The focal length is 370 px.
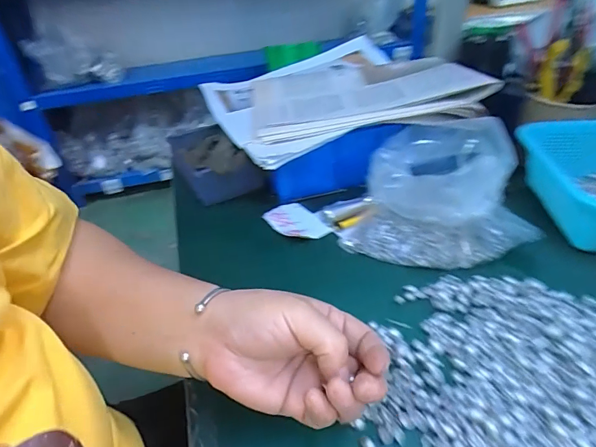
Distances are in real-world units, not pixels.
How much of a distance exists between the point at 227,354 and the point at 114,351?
87 mm

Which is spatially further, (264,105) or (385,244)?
(264,105)

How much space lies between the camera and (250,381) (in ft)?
0.724

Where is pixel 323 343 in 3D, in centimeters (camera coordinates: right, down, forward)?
(1.5, 6.8, 21.1)

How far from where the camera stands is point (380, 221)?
409 millimetres

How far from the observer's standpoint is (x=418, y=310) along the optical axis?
327 mm

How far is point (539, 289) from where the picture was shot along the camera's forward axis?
327mm

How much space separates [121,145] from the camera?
2.163 m

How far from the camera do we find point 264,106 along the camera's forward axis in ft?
1.732

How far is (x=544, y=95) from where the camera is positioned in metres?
0.467

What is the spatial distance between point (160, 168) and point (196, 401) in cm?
204.0

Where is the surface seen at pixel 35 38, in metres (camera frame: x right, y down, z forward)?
(-1.350, -0.950, 1.917)

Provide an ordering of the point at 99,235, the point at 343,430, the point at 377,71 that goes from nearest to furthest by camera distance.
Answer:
the point at 343,430, the point at 99,235, the point at 377,71

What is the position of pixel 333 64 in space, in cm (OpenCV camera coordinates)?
(5.7, -25.8, 60.7)

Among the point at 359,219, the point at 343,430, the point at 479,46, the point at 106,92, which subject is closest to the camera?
the point at 343,430

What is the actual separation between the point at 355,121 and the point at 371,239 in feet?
0.439

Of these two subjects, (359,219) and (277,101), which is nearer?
(359,219)

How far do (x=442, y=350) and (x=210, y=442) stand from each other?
0.184 meters

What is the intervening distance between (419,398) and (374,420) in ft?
0.120

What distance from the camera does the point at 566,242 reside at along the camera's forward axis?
1.253ft

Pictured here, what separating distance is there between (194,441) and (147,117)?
2.124 m

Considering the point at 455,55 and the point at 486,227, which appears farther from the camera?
the point at 455,55

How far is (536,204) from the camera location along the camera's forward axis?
45.4 cm
